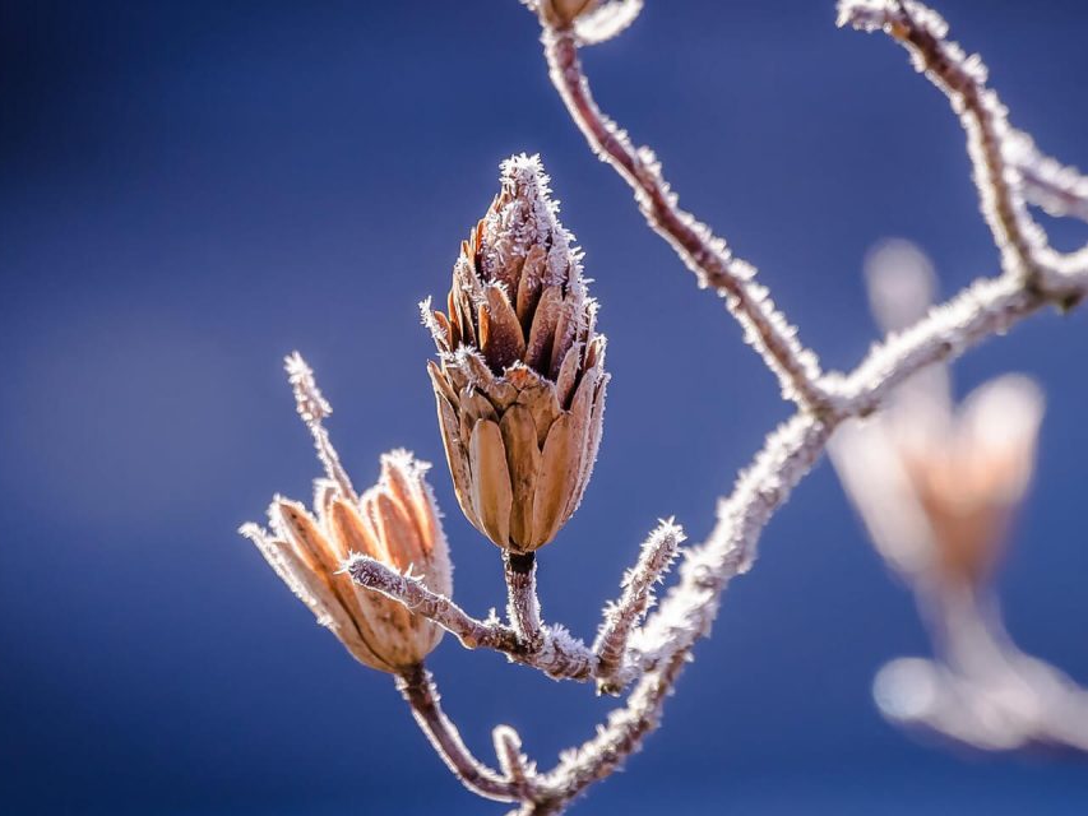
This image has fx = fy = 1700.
Distance (the frost-covered branch at (689, 232), the thin twig at (476, 630)) (inches): 3
the thin twig at (476, 630) distance to camera (inches): 9
the frost-covered branch at (689, 232) end-to-end length (inches): 3
the brown seed capsule at (518, 367) aperture needed (inches): 1
the brown seed capsule at (518, 367) longest visible dimension (inches): 2
the frost-covered branch at (689, 232) distance from viewpoint (inches): 11
the brown seed capsule at (518, 367) depth (from camera) (inches): 9
